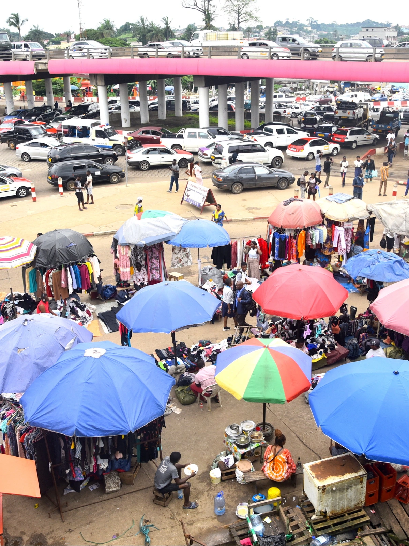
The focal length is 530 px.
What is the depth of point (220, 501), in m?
8.055
